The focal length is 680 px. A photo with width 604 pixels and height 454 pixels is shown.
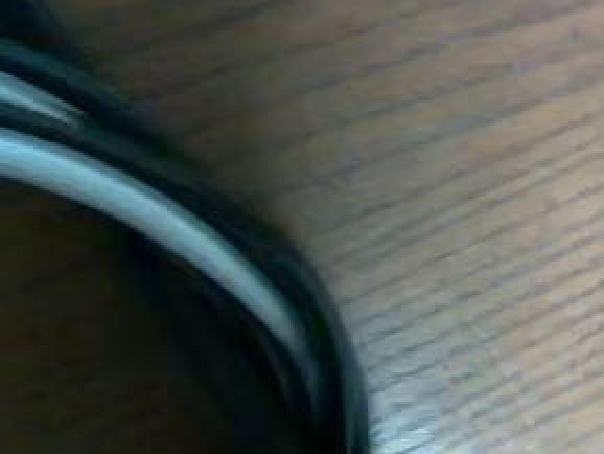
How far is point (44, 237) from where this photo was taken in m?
0.084

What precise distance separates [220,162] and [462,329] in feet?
0.146

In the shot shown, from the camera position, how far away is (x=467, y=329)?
0.102 m

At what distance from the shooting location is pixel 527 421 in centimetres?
10.8

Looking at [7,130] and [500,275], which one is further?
[500,275]

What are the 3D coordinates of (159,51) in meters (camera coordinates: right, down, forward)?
(-0.017, -0.021, 0.085)

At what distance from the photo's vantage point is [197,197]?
0.279 ft

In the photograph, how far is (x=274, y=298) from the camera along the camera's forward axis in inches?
3.46

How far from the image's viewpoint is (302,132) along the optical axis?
9.2 centimetres

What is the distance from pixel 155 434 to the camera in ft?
0.298

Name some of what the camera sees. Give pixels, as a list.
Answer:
- black cable (322, 362)

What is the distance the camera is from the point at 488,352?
0.341 feet

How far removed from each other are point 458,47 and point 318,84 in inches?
0.83

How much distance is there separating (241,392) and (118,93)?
0.041 meters

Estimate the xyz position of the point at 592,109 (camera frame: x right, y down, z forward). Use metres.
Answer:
(0.044, -0.017, 0.103)

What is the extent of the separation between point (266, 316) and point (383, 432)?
2.9 centimetres
